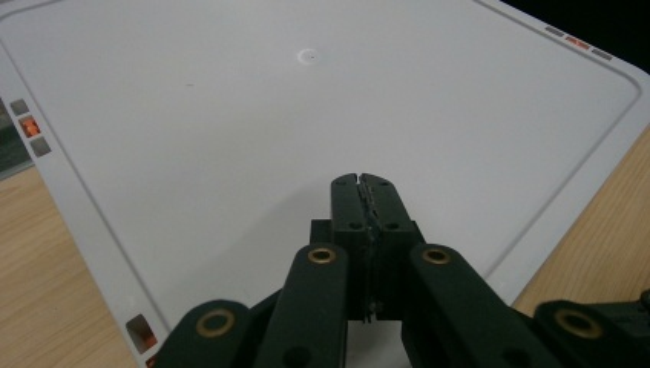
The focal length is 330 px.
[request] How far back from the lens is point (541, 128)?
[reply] Around 5.6 in.
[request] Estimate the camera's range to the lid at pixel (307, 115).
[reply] The lid at pixel (307, 115) sits about 5.5 in away.
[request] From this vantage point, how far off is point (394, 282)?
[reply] 3.0 in.
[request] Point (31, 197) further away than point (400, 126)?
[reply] yes
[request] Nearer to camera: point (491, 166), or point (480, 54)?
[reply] Point (491, 166) sits closer.
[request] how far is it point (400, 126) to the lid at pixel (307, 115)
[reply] That's roughly 1.5 in.
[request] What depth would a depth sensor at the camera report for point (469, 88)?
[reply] Its depth is about 6.1 in.
